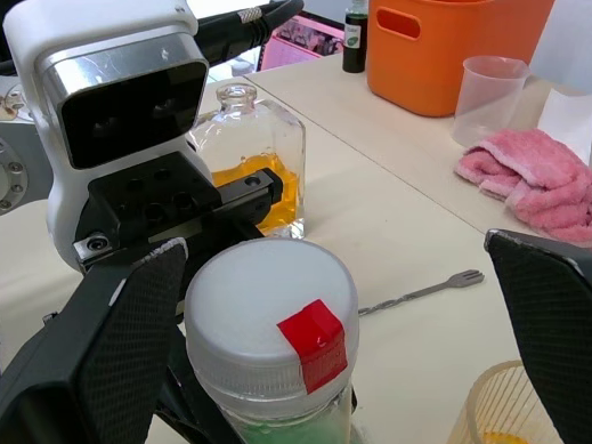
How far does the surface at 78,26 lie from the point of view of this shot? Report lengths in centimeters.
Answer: 10.3 cm
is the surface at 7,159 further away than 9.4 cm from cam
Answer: Yes
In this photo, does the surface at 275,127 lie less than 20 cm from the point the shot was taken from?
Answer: No
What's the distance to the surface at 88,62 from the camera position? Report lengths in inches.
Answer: 4.1 in
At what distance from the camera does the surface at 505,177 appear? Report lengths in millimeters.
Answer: 452 mm
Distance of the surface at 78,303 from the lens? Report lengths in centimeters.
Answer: 6.7 cm
